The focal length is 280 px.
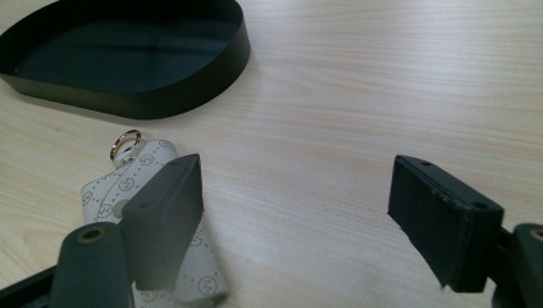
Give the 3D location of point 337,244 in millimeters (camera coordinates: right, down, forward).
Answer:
(35, 48, 148)

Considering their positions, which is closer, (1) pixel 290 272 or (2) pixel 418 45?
(1) pixel 290 272

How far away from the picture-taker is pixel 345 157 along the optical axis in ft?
0.59

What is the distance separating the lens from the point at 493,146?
16.6 centimetres

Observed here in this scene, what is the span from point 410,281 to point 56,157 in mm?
263

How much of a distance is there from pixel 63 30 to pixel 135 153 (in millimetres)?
277

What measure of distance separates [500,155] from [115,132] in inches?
10.69

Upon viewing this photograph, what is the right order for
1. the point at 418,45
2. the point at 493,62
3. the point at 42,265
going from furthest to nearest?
the point at 418,45
the point at 493,62
the point at 42,265

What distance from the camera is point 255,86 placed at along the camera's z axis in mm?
233

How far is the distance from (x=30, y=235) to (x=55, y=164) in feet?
0.19

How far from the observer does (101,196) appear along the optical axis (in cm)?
16.4

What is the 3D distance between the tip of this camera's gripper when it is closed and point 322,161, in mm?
72

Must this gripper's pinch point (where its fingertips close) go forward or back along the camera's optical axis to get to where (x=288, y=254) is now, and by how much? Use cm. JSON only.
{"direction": "forward", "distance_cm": 3.7}

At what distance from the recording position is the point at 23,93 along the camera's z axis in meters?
0.28

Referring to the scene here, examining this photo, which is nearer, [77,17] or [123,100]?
[123,100]

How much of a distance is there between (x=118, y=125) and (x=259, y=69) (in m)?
0.13

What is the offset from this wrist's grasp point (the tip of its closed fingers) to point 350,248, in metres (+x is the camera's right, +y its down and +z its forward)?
(0.033, 0.043, 0.034)

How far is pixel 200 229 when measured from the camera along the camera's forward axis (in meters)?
0.14

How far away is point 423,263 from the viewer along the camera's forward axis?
0.14 meters

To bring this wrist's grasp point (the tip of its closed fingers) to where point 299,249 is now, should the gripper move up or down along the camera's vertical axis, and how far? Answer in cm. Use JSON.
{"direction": "down", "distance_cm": 4.5}

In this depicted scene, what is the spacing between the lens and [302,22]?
0.28m

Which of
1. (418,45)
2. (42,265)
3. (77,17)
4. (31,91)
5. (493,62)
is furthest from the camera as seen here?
(77,17)

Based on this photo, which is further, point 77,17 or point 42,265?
point 77,17

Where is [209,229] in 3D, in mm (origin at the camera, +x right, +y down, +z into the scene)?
(-37, 45, 166)

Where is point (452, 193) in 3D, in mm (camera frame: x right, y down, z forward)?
(47, 10, 71)

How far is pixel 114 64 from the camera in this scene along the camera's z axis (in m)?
0.29

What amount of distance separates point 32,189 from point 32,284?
0.20 metres
